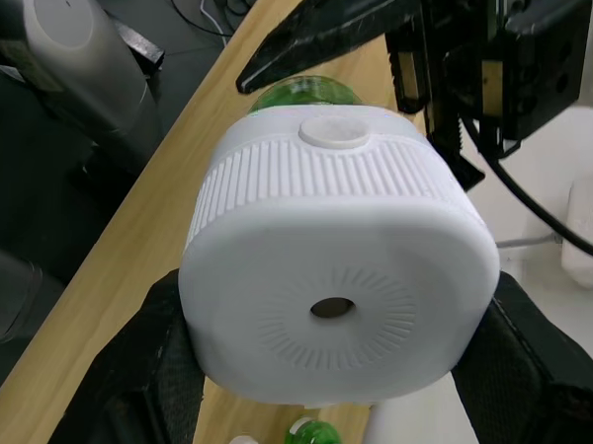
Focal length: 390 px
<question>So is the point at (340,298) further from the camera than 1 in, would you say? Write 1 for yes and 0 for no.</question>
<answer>1</answer>
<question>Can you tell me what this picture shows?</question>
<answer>A white, rounded plastic object with a ribbed top and a small hole in its front sits between the black jaws of a gripper, above a wooden surface.</answer>
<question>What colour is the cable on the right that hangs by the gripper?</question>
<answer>It's black.</answer>
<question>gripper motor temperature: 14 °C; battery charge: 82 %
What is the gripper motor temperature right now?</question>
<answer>14 °C</answer>
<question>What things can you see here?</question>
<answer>I can see a white ribbed plastic object, black gripper parts, a wooden surface, shiny green objects, a grey object and some cables.</answer>
